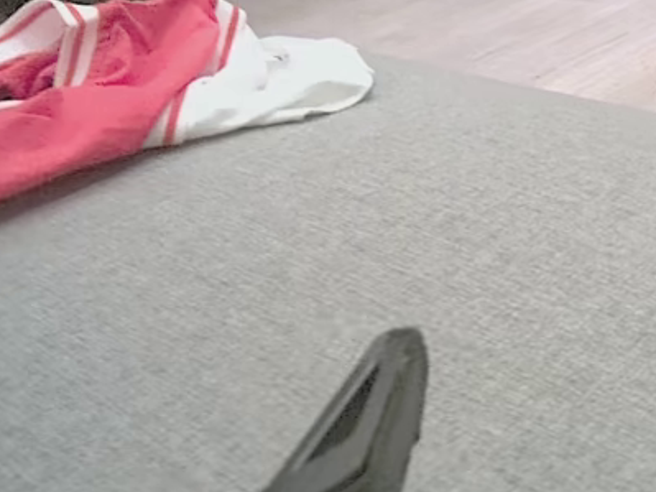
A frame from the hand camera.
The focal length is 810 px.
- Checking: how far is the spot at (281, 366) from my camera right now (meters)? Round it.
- Approximately 0.24 meters
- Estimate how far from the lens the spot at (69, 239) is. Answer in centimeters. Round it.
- Approximately 34 centimeters
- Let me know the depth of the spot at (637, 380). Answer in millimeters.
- Approximately 194 millimeters
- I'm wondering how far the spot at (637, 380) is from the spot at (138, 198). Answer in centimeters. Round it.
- Approximately 22 centimeters
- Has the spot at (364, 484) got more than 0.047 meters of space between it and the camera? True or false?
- True
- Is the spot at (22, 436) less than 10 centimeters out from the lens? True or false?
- False
